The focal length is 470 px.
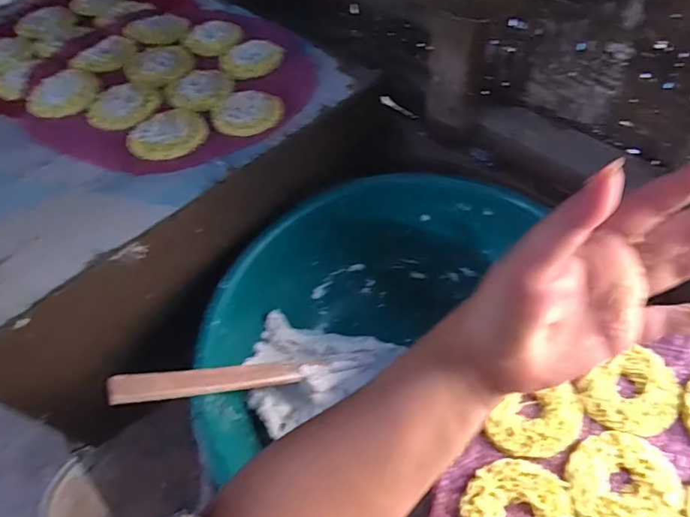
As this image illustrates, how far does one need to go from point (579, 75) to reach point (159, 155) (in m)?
0.539

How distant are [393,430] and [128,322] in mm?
387

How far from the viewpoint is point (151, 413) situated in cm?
60.2

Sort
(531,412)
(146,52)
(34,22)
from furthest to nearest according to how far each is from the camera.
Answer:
1. (34,22)
2. (146,52)
3. (531,412)

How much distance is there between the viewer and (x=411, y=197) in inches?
23.61

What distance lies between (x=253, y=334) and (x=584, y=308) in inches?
16.17

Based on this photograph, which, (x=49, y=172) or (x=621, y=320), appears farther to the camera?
(x=49, y=172)

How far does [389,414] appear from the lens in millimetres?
251

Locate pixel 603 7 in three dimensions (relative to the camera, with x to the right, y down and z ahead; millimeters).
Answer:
(310, -300, 534)

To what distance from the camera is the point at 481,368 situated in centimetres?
22.8

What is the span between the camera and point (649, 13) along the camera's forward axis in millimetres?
502

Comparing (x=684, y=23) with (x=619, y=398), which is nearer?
(x=619, y=398)

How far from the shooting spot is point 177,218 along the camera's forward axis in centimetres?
48.1

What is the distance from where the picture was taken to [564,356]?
0.742 ft

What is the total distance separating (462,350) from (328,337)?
38.4 centimetres

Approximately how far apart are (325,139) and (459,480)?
404mm

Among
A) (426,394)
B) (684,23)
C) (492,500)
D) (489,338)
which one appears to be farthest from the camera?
(684,23)

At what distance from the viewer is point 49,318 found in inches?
17.40

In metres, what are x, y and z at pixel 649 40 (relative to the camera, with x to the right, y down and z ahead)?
(0.358, -0.256, 0.517)

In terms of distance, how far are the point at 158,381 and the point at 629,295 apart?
0.368 meters

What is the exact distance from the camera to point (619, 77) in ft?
1.873

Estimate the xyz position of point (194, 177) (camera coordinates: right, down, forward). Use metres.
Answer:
(-0.159, -0.086, 0.519)
